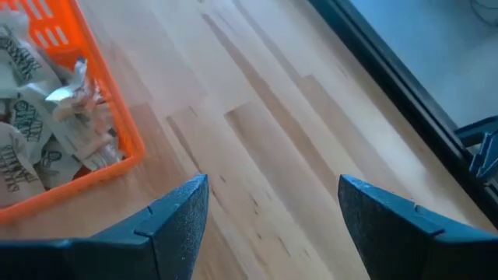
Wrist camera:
Prompt: In the photo, does the packet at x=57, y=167 need to be moved right or left to come in line with the stationary gripper?
Response: Right

Prompt: Based on the image, should the gripper go left or right to retreat from the small square orange plastic bin at x=59, y=30?
Response: Right

Prompt: Down or up — which way should the gripper shift in the frame to retreat from the small square orange plastic bin at x=59, y=30?
Response: Down

Prompt: Advancing 170 mm: do the gripper fingertips stop short of the small square orange plastic bin at x=59, y=30? (Y/N)
Response: N

Prompt: Is the small square orange plastic bin at x=59, y=30 down or up from the packet as it appears in the image?
Response: Up

